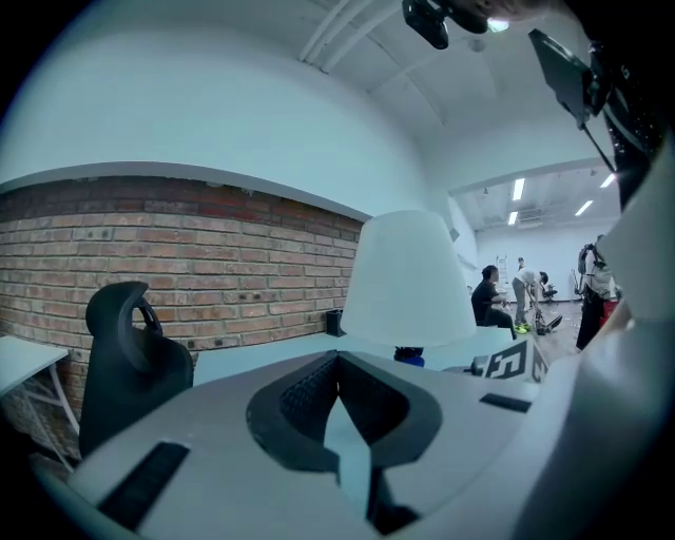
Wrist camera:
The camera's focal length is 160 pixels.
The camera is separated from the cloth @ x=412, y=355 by 24.3 cm.
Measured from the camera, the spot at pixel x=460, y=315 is 16.4 cm away.
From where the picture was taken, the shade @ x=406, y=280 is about 18.9 cm away.
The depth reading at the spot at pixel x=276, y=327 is 69.6 cm.
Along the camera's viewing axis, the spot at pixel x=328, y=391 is 8.7 cm out.
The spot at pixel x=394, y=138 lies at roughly 139.5 cm from the camera.
